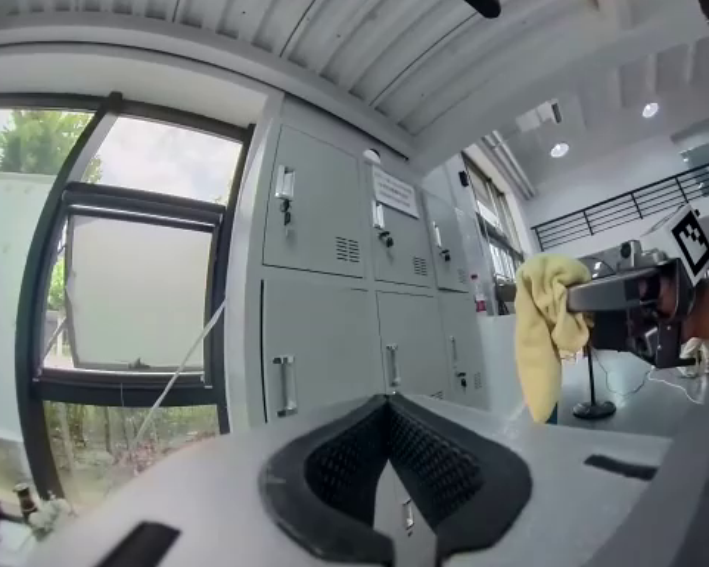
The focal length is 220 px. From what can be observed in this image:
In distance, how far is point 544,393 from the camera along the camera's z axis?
0.165 metres

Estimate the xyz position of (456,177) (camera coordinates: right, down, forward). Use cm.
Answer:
(121.2, -130.9, 239.3)

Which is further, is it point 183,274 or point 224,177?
point 224,177

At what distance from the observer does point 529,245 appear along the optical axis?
464.6cm

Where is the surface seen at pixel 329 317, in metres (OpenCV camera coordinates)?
(-0.056, 0.075, 0.491)

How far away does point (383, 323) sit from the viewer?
0.583 metres

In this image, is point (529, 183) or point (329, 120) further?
point (529, 183)

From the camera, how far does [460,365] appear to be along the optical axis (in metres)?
0.736

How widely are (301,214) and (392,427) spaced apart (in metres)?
0.511

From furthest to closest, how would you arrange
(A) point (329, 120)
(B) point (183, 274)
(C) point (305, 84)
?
(A) point (329, 120) → (C) point (305, 84) → (B) point (183, 274)

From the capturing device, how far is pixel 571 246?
4.233m

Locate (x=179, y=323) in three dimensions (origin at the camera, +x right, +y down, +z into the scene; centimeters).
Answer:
(-84.5, 18.6, 93.7)

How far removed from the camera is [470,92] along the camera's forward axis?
1.270 meters

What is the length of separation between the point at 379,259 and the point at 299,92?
133.5cm

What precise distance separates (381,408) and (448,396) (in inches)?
28.00

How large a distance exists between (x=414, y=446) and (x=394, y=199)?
0.770m

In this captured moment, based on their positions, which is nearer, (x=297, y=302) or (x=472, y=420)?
(x=472, y=420)

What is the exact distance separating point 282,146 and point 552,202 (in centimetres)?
727.2

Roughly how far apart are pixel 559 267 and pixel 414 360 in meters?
0.511

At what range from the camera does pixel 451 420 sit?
0.075 metres

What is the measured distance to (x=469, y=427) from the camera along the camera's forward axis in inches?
2.59

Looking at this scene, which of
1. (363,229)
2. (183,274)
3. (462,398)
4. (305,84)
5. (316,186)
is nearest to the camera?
(316,186)

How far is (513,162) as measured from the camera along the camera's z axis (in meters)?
4.316
